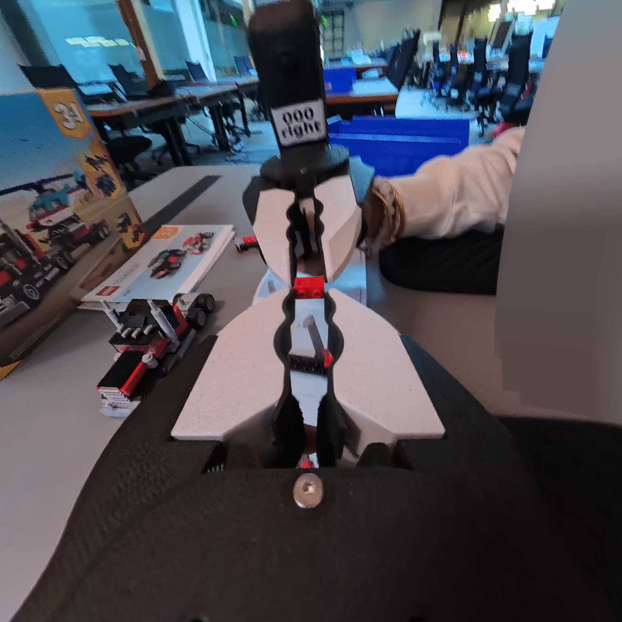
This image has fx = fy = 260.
[request] For this image, determine the depth of the surface at 255,27. Answer in a sentence.
[reply] Seen from the camera, the surface at 255,27 lies at a depth of 15.4cm.
[request] Taking the surface at 318,112 as the reference, how far behind it is the surface at 222,198 in depth? Answer in a sentence.
[reply] Measured from the camera, the surface at 222,198 sits behind the surface at 318,112 by 35.1cm.
[request] Which one is farther, camera-wise: the surface at 48,394 or the surface at 243,320? Answer in a sentence.
[reply] Of the surface at 48,394 and the surface at 243,320, the one sitting further away is the surface at 48,394.
[request] Work out how far the surface at 222,198 is from the surface at 255,27. Answer in a sentence.
[reply] Measured in 3D, the distance from the surface at 222,198 to the surface at 255,27 is 43.2cm.
[request] I need the actual distance from the surface at 48,394 to the surface at 243,320, not the on-screen one. Tell me briefly.
[reply] The surface at 48,394 and the surface at 243,320 are 24.4cm apart.
[request] depth from camera for the surface at 35,166
Tell me briefly.
[reply] The surface at 35,166 lies at roughly 25.9cm from the camera.
[request] Estimate how far from the lens the surface at 158,374 is. Answer in a sentence.
[reply] In this image, the depth of the surface at 158,374 is roughly 21.1cm.
